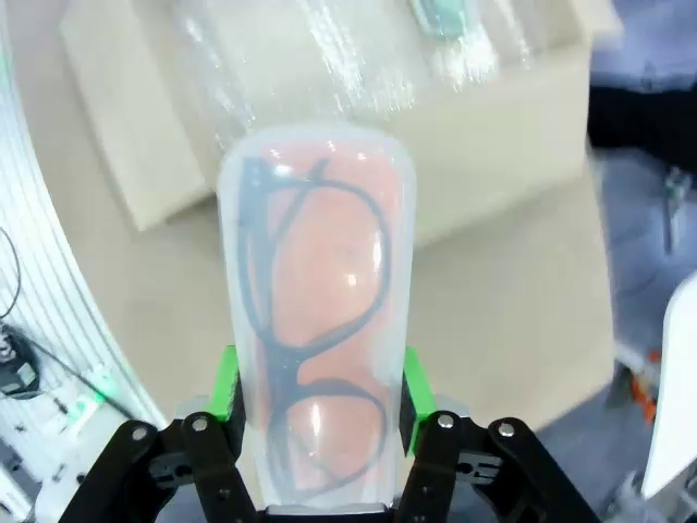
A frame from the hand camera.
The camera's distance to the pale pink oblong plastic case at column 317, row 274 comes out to 12cm.
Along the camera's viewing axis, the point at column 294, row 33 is 33cm out.
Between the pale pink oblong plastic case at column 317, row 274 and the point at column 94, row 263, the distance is 38cm.
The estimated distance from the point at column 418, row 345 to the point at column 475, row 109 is 26cm.
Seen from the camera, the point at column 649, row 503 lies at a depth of 165cm.
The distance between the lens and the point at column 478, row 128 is 30cm.
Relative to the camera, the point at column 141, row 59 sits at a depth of 24cm.
